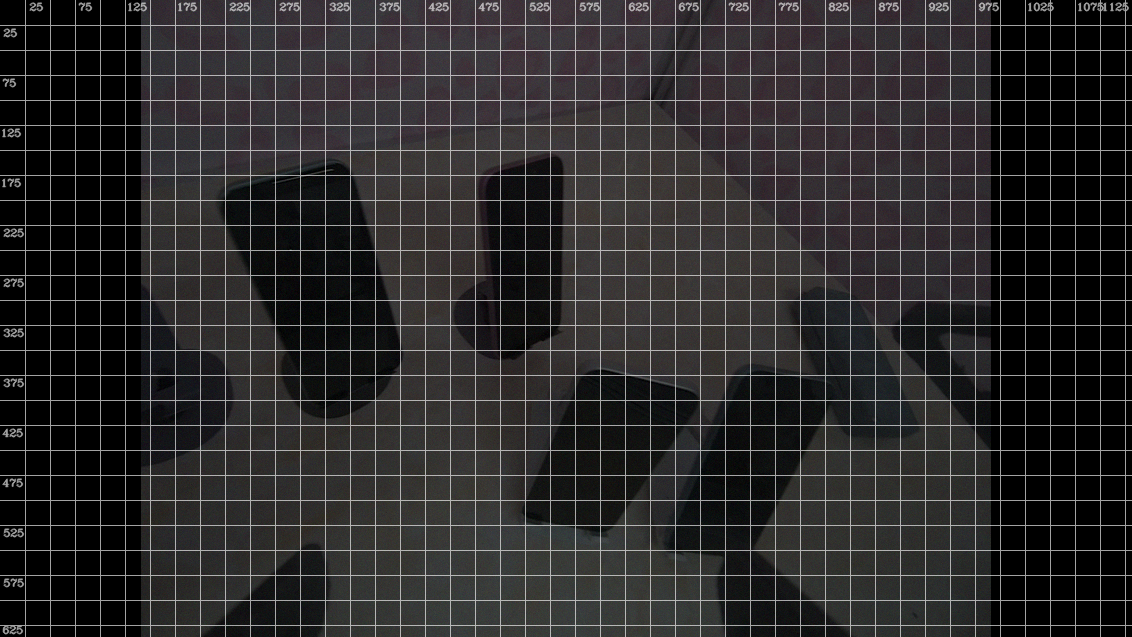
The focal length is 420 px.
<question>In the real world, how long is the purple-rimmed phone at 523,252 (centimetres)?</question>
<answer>14.8</answer>
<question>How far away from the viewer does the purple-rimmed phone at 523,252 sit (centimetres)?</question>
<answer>31.9</answer>
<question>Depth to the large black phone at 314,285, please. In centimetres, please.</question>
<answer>25.9</answer>
